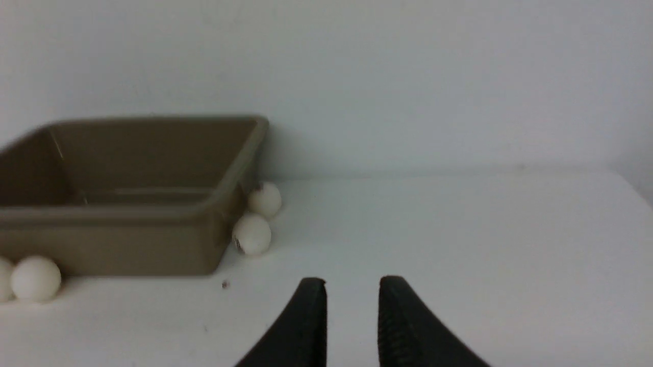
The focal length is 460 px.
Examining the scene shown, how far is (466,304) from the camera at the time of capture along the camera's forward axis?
408 millimetres

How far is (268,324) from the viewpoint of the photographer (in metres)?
0.407

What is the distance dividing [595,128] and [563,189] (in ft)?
0.326

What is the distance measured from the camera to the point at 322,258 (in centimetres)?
48.1

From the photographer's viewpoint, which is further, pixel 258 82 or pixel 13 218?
pixel 258 82

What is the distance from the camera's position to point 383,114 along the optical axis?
0.597 metres

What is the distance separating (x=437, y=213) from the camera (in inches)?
21.18

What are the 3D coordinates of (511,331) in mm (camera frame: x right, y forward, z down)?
(143, 378, 114)

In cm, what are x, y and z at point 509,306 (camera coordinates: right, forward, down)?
(15.0, 40.3, 9.9)

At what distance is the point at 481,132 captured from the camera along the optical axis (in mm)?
601

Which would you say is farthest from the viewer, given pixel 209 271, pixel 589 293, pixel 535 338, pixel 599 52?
pixel 599 52

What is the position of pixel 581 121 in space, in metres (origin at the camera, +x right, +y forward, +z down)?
(0.308, 0.586, -0.089)

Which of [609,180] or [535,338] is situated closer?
[535,338]

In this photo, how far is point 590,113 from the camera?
0.581m

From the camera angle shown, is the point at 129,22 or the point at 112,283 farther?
the point at 129,22

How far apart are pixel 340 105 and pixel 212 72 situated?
16.6cm

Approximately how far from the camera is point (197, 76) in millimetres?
587

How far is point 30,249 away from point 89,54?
25.9 centimetres

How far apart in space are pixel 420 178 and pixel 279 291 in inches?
10.44

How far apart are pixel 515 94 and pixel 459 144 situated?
0.090 metres

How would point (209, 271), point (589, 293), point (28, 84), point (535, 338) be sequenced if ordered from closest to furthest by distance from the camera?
point (535, 338) → point (589, 293) → point (209, 271) → point (28, 84)

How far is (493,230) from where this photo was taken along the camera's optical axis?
1.648ft

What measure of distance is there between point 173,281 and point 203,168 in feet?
0.624
